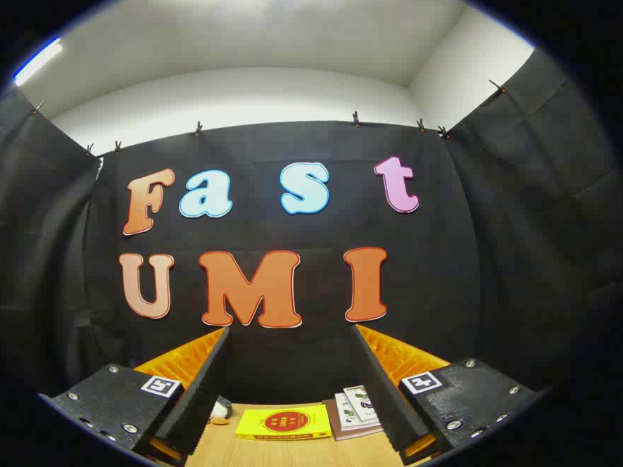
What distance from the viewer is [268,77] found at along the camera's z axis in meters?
1.722

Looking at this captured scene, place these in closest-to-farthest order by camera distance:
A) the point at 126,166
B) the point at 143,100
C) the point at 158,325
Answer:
the point at 158,325, the point at 126,166, the point at 143,100

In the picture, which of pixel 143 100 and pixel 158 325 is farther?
pixel 143 100

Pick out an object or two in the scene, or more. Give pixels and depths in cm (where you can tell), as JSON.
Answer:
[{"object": "flat yellow booklet", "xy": [284, 423]}, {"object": "wooden table", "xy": [283, 458]}, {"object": "white wall", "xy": [255, 92], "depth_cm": 163.7}]

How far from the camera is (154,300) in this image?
2.324 feet

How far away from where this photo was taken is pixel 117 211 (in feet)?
2.610

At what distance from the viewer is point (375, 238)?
808mm

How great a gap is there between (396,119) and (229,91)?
5.147 feet

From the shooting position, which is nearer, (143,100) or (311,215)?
(311,215)

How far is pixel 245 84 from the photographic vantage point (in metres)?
1.643

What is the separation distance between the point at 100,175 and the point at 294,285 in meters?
1.233

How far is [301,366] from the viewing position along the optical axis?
0.667 m

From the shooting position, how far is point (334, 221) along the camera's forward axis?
0.815m

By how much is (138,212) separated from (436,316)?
132.0cm

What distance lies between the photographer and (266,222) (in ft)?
2.622

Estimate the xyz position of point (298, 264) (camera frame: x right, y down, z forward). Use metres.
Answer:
(-0.044, 0.117, 0.763)

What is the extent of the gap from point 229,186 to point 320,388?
3.048ft

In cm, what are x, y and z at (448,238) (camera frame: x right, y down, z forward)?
(56.5, 2.0, 83.2)
